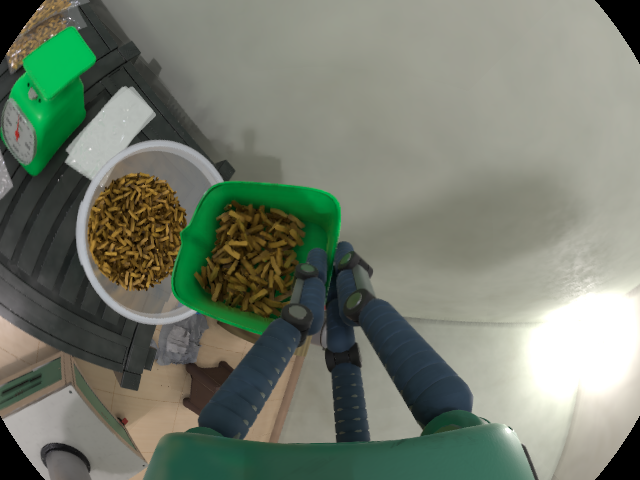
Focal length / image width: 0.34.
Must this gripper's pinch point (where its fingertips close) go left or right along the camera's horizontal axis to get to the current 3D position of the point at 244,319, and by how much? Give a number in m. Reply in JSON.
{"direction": "left", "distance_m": 0.069}

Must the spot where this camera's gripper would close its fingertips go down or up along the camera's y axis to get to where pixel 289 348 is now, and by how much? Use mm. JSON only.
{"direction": "down", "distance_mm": 23}

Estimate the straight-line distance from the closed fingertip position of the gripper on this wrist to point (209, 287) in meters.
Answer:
0.132

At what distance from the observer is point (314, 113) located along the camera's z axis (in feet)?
1.332

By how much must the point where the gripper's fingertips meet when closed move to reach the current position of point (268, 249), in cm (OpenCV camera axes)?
(-6.0, -1.1, 4.4)

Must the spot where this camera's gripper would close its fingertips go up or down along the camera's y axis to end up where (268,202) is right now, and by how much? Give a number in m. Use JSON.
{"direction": "up", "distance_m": 0.056}

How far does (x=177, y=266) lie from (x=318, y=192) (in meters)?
0.143

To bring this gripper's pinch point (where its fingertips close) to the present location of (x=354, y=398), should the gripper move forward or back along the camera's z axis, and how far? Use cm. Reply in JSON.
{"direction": "back", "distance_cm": 8.2}

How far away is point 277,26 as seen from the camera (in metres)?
0.246

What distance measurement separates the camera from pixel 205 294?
191 millimetres

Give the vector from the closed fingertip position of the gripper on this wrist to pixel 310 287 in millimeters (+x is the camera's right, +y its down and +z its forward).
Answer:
(-15, 6, -46)

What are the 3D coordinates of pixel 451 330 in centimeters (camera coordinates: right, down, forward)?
(105.9, 72.9, 145.0)

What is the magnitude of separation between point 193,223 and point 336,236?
13.5 cm

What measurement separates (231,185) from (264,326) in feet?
0.438

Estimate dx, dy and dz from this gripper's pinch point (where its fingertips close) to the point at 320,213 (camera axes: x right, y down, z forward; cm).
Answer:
(-0.9, -4.4, 3.4)

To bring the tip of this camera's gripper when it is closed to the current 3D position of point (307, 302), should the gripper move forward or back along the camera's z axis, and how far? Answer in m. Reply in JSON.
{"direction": "back", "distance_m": 0.059}

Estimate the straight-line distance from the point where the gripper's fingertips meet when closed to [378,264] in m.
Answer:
0.821

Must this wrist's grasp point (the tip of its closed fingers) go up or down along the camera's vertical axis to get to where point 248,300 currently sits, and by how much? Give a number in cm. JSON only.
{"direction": "down", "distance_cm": 3.5}

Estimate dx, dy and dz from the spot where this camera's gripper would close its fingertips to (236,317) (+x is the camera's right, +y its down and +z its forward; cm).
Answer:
(-7.5, 4.1, -0.8)

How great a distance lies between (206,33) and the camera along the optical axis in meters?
0.256
